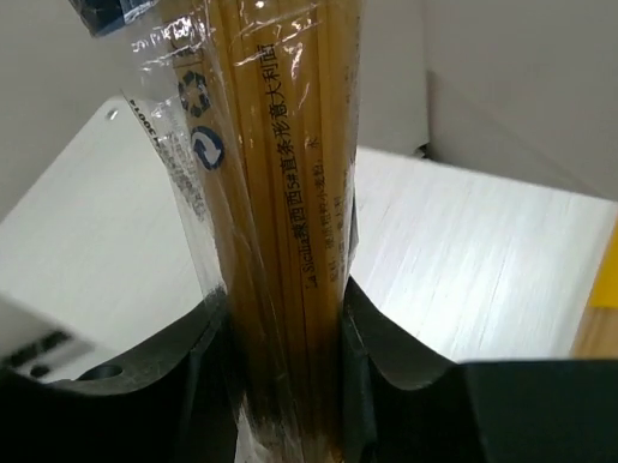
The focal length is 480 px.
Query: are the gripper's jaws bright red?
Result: no, they're black
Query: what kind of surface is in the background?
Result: a flat white surface
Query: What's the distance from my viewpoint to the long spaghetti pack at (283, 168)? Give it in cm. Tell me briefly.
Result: The long spaghetti pack at (283, 168) lies at roughly 8.2 cm from the camera.
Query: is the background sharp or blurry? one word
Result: blurry
